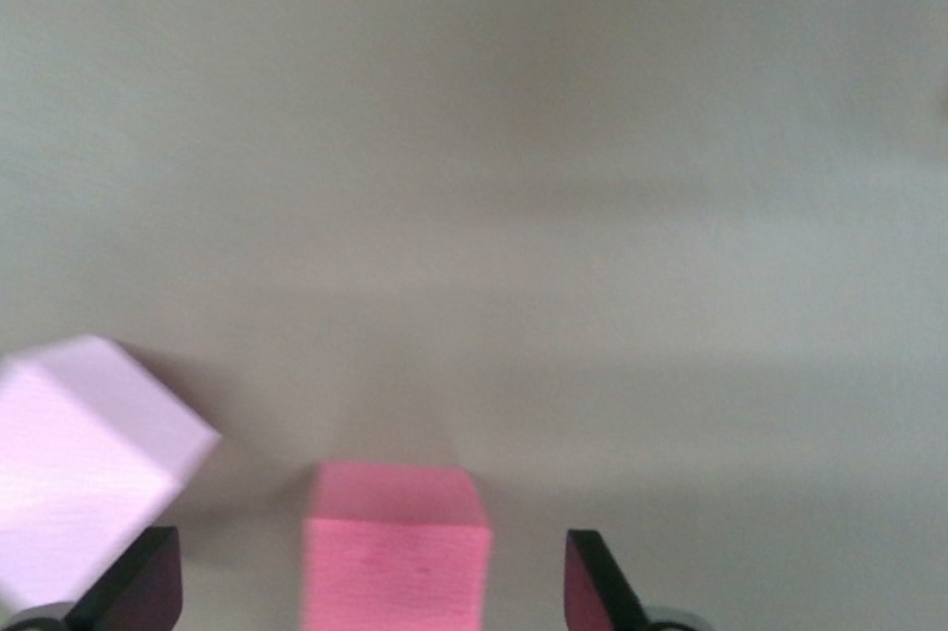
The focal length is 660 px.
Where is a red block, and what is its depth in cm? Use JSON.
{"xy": [393, 579], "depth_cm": 20.4}
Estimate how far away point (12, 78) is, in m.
0.236
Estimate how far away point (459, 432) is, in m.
0.263
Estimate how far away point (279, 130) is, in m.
0.246
